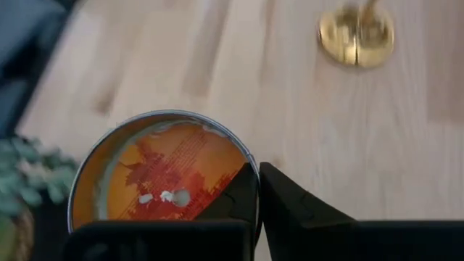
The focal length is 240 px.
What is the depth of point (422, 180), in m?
0.178
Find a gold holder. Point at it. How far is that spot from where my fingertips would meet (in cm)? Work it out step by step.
Where the fingertips would meet: at (256, 171), depth: about 10.9 cm
Gold holder: at (357, 35), depth: about 22.4 cm
Forward = object depth - fingertip depth = 22.4 - 10.9 = 11.5 cm
Right of the fingertips: about 10.9 cm
Down from the fingertips: about -11.1 cm
Distance = sqrt(forward^2 + right^2 + down^2) = sqrt(11.5^2 + 10.9^2 + (-11.1)^2) = 19.3 cm
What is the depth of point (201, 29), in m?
0.260
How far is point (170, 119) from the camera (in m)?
0.116
